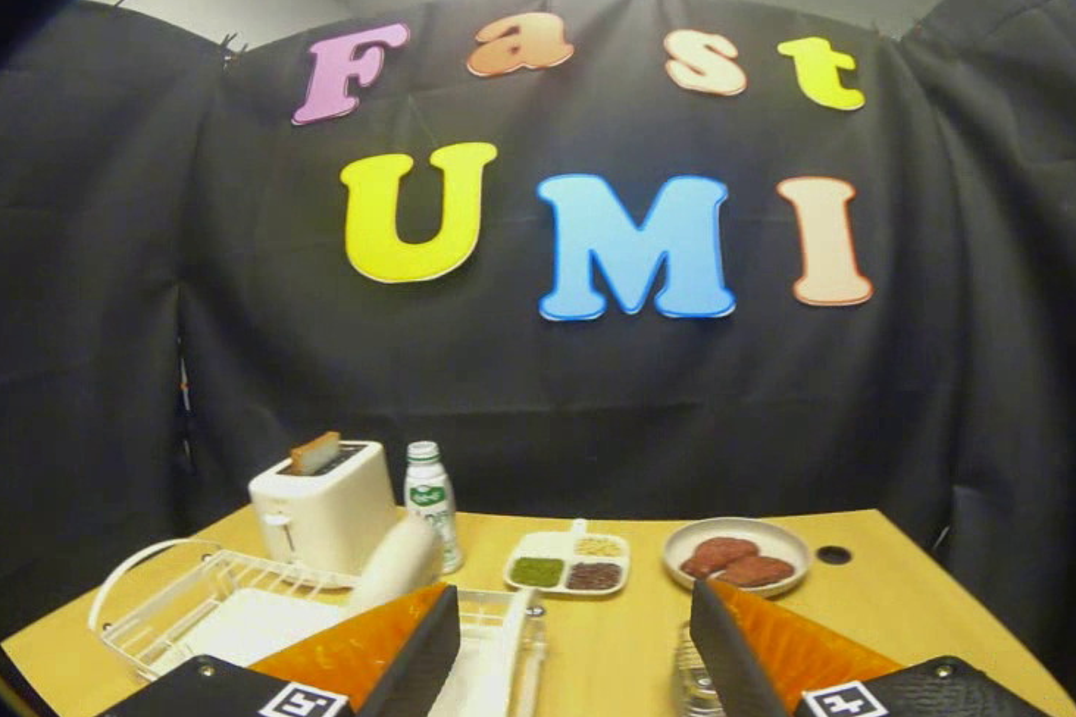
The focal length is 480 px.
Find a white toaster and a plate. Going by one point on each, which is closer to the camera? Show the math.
White toaster: pixel (328, 512), depth ~ 47.9 cm
Plate: pixel (544, 545), depth ~ 60.7 cm
Comparison: 47.9 < 60.7
Closer to the camera: white toaster
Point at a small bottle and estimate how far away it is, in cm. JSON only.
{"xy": [427, 479], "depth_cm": 53.0}
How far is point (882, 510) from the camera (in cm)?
86.1
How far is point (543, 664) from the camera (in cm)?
37.7
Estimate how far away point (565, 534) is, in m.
0.640
